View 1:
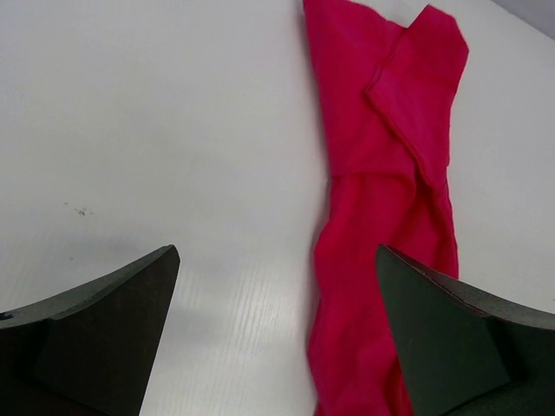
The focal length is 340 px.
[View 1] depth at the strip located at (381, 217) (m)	0.30
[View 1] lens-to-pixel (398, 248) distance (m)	0.30
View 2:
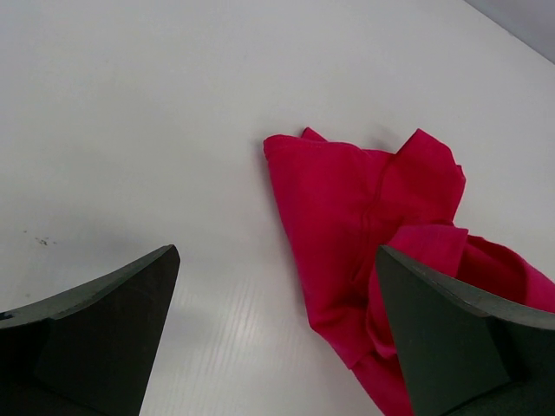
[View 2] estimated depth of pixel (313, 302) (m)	0.25
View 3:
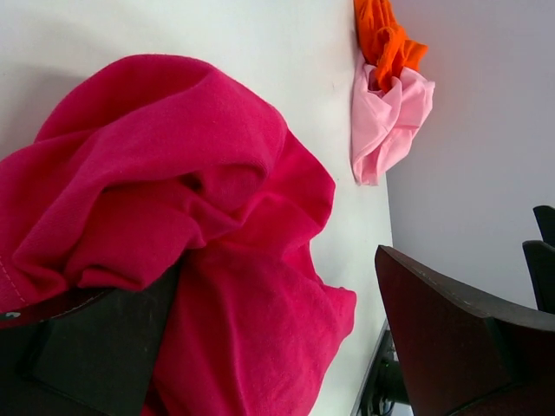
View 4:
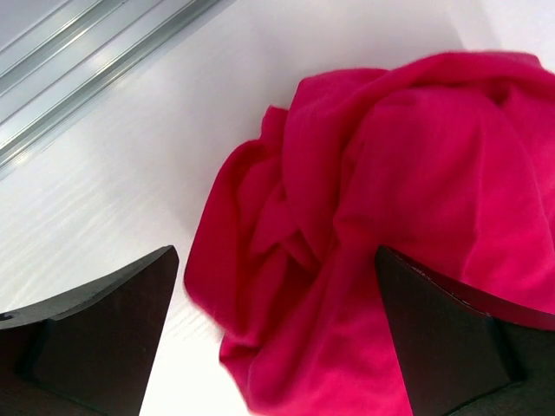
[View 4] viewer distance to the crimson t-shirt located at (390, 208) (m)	0.13
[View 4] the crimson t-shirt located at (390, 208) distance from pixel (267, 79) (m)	0.11
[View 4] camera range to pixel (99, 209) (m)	0.20
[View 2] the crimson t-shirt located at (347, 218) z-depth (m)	0.27
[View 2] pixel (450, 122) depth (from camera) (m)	0.39
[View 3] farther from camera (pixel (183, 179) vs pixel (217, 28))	pixel (217, 28)
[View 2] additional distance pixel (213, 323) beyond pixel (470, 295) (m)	0.15
